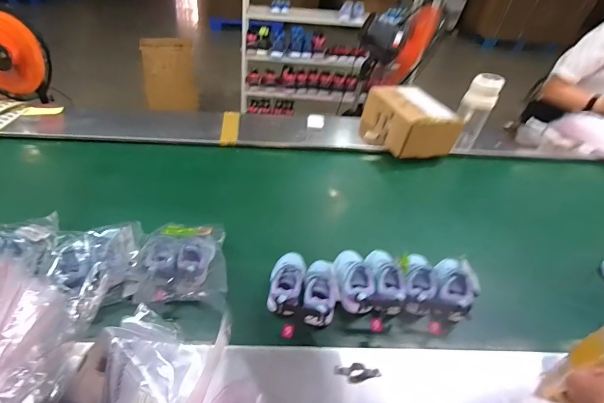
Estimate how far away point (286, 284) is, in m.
0.686
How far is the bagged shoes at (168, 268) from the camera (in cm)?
74.6
